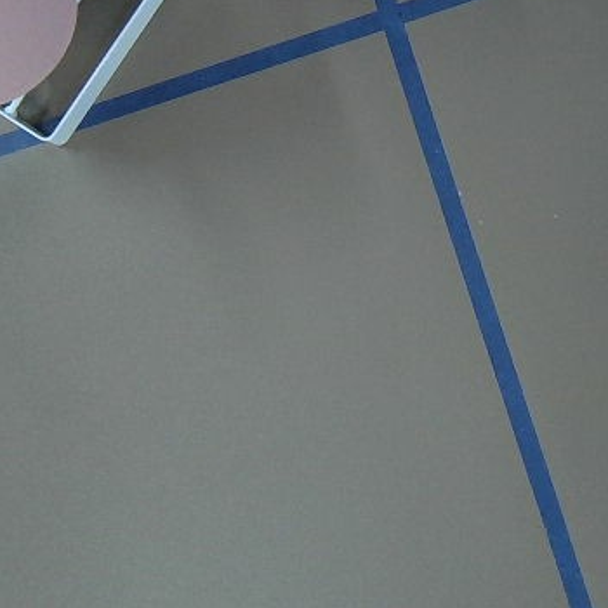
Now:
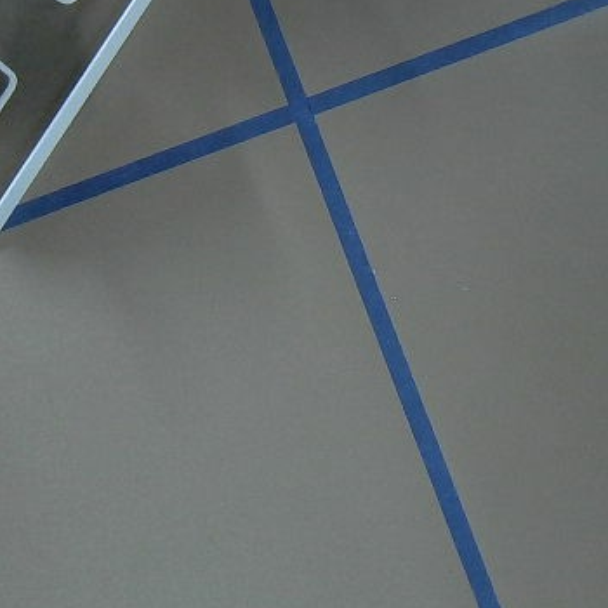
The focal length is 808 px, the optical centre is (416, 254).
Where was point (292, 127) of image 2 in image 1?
[381, 35]
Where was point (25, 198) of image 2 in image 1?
[101, 98]
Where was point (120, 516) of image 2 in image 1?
[189, 428]
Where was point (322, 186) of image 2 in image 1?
[409, 100]
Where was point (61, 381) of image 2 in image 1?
[134, 288]
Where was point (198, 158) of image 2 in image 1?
[281, 64]
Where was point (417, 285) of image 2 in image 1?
[505, 210]
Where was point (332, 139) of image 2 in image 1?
[423, 50]
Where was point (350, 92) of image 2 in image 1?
[444, 0]
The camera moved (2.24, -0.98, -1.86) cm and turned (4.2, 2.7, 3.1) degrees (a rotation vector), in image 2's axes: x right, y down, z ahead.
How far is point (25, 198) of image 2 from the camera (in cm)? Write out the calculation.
Same point in image 1: (101, 98)
Lens distortion: small
With the camera's turn undone = (101, 98) rotated by (-4.2, -2.7, -3.1) degrees = (53, 175)
Shift in x = 53 - 25 = 28 px
Pixels from centre = 53 - 416 = -363 px
Depth = (focal length * move right - pixels from centre * move ahead) / shift = (808 * 2.24 - (-363) * (-1.86)) / 28 = (1809.92 - 675.18) / 28 = 1134.74 / 28 = 40.5 cm
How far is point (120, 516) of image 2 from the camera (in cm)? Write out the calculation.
Same point in image 1: (189, 428)
Lens distortion: small
With the camera's turn undone = (189, 428) rotated by (-4.2, -2.7, -3.1) degrees = (154, 508)
Shift in x = 154 - 120 = 34 px
Pixels from centre = 154 - 416 = -262 px
Depth = (focal length * move right - pixels from centre * move ahead) / shift = (808 * 2.24 - (-262) * (-1.86)) / 34 = (1809.92 - 487.32) / 34 = 1322.6 / 34 = 38.9 cm
